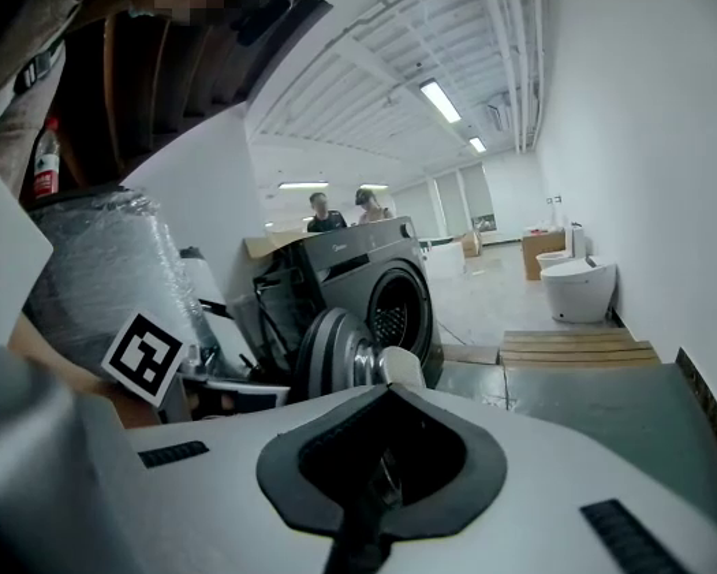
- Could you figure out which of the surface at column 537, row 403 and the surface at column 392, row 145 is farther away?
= surface at column 392, row 145
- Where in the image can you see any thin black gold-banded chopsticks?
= no thin black gold-banded chopsticks in view
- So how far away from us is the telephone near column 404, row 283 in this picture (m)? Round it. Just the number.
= not found
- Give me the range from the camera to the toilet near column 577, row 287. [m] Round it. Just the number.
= 1.1
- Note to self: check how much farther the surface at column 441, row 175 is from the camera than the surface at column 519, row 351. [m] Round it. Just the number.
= 4.1
